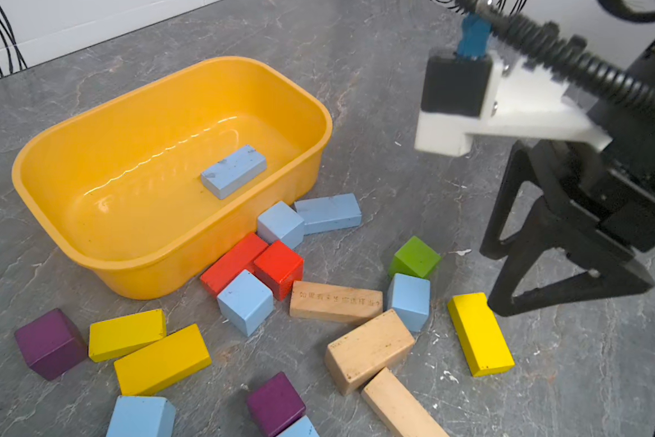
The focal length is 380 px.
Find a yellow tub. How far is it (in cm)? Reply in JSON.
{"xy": [151, 265], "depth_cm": 25.5}
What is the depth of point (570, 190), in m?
0.182
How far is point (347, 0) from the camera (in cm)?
63.7
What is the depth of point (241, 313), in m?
0.275
